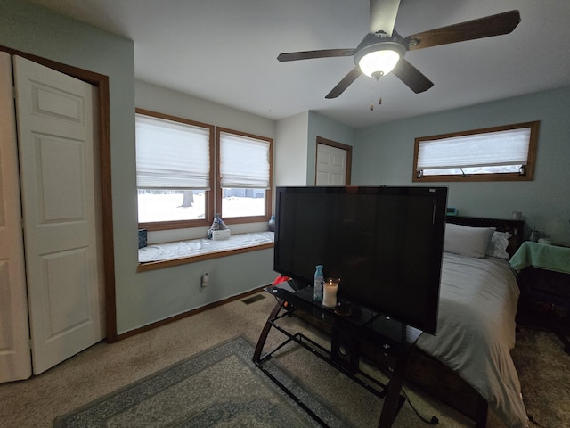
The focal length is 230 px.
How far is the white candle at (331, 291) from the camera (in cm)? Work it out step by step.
Edges: (331, 278), (328, 308)
Actual size ≈ 19.1 cm
Size in the image = √((331 - 328)² + (308 - 278)²) = 30 px
Distance from the camera = focal length · actual size / size in the image = 230 · 19.1 / 30 = 146.4 cm
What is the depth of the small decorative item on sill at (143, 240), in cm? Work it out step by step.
Edges: (142, 229), (143, 248)
Actual size ≈ 22.4 cm
Size in the image = √((143 - 142)² + (248 - 229)²) = 19 px
Distance from the camera = focal length · actual size / size in the image = 230 · 22.4 / 19 = 271.2 cm
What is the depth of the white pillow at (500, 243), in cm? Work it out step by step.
Edges: (501, 231), (498, 258)
Actual size ≈ 31.1 cm
Size in the image = √((501 - 498)² + (258 - 231)²) = 27 px
Distance from the camera = focal length · actual size / size in the image = 230 · 31.1 / 27 = 264.9 cm
